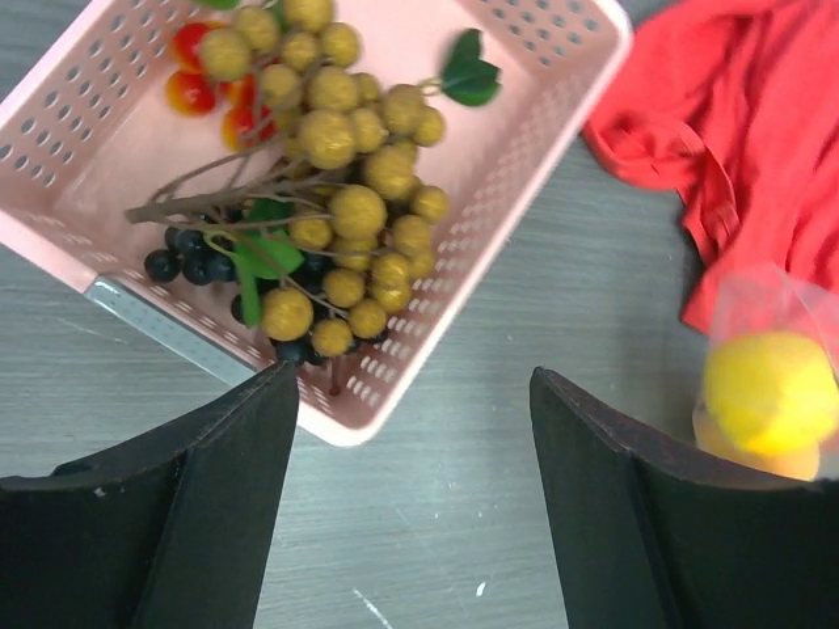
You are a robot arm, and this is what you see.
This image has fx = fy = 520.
the pink basket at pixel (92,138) depth along approach from the fingertips: 16 centimeters.
left or right from the gripper to the pink basket: Left.
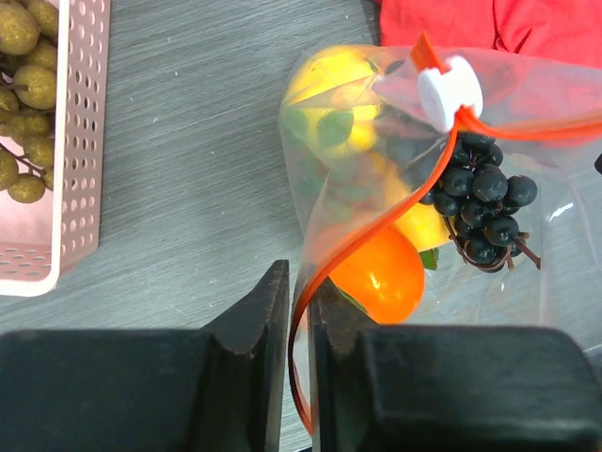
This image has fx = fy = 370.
the basket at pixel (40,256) depth along approach from the fingertips: 8 centimeters.
left or right from the gripper to the basket: Left.
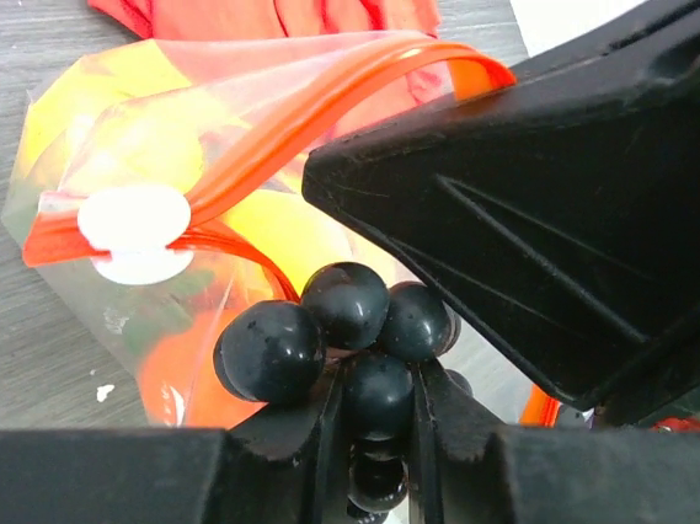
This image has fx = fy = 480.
left or right from the gripper to the bag at pixel (156,208): Left.
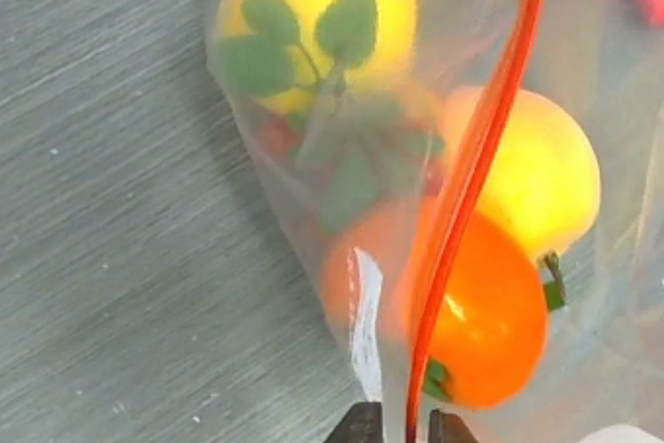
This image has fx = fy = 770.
left or right from the gripper to the yellow fruit at pixel (539,196): Right.
